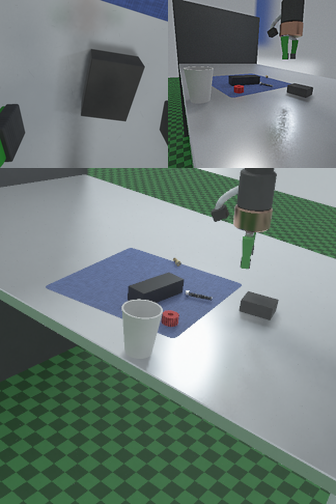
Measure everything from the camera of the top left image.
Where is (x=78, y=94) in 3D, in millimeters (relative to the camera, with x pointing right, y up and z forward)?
(-7, -14, 246)

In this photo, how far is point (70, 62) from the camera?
0.223m

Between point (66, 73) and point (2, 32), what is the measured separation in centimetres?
8.4

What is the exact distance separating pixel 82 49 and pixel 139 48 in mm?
65

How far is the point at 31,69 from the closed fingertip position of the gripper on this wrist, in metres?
0.148

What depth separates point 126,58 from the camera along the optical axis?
0.206 meters

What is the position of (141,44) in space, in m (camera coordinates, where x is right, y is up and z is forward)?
(0.065, 0.045, 0.211)

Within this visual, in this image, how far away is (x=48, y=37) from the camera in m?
0.209

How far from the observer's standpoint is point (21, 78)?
23.5 centimetres

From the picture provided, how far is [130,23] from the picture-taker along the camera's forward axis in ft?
0.655

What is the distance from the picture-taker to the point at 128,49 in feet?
0.703

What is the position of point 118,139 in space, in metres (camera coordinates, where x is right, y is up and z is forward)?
(0.053, -0.086, 0.287)

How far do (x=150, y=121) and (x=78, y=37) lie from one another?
0.524 feet

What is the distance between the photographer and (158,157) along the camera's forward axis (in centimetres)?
30.7

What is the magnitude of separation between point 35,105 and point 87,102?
0.269 ft

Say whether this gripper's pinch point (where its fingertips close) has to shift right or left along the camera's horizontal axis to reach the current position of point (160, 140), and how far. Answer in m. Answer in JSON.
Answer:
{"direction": "right", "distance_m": 0.114}

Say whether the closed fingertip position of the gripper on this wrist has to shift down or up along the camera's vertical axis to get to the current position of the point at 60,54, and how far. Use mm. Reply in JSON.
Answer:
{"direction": "up", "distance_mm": 53}

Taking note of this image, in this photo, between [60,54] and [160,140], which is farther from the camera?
[160,140]

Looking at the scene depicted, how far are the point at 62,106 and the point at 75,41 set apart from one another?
93mm

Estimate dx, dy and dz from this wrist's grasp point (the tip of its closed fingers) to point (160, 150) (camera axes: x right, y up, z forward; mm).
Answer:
(119, -89, 195)

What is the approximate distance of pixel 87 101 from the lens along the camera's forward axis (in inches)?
8.45

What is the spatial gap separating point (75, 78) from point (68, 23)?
0.220 ft

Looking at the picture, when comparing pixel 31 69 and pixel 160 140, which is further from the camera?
pixel 160 140

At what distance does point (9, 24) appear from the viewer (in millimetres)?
203
